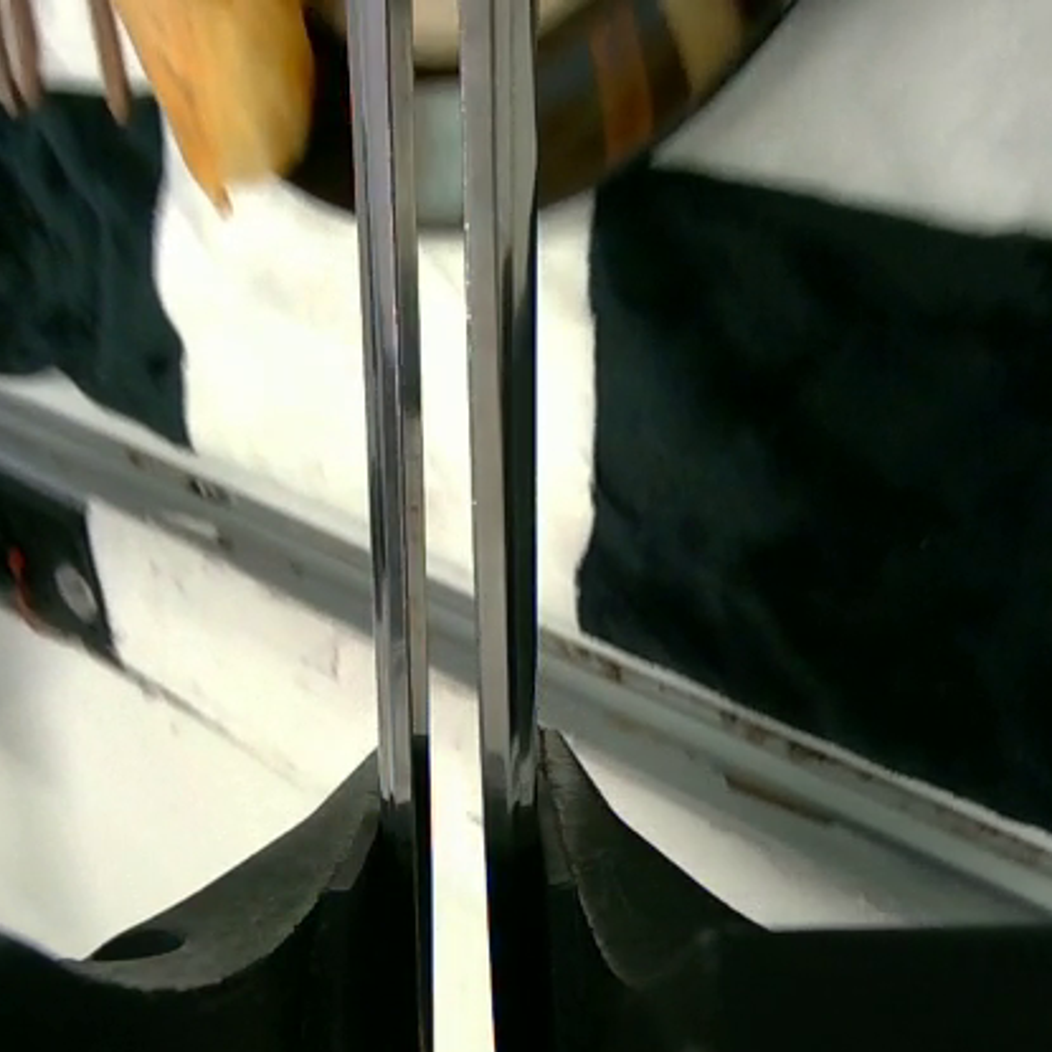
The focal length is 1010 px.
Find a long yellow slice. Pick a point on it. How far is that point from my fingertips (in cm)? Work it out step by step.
Where the fingertips would meet: pixel (476, 745), depth ~ 14.9 cm
Long yellow slice: pixel (229, 64), depth ~ 19.1 cm
Forward = object depth - fingertip depth = 19.1 - 14.9 = 4.2 cm
Right of the fingertips ~ -4.9 cm
Down from the fingertips ~ -12.5 cm
Straight-line distance = sqrt(forward**2 + right**2 + down**2) = sqrt(4.2**2 + (-4.9)**2 + (-12.5)**2) = 14.1 cm
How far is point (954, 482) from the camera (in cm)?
17.6
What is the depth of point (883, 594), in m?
0.194
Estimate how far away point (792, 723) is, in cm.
22.4
